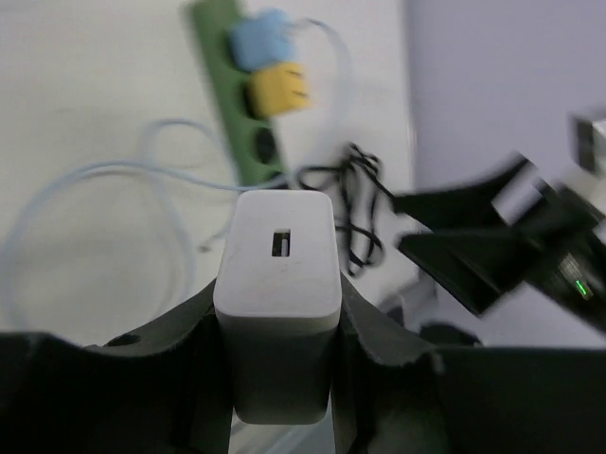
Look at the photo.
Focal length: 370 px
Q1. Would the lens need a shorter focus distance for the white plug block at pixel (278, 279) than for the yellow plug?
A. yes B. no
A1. A. yes

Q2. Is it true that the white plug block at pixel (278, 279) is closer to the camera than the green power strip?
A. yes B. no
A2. A. yes

